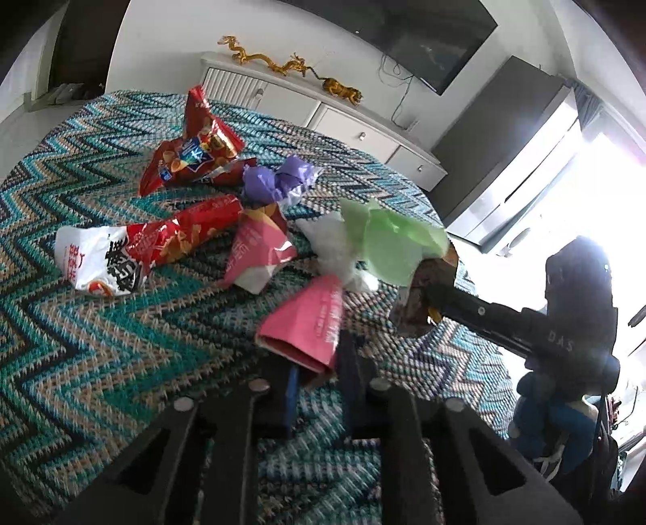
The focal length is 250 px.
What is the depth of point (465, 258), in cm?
178.2
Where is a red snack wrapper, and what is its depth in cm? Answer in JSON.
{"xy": [301, 330], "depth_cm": 10.0}
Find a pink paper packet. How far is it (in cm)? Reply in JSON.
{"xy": [261, 250], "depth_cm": 12.7}
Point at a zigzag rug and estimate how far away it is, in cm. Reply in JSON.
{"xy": [178, 330], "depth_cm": 10.8}
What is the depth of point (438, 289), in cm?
15.3
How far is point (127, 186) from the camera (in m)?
0.134
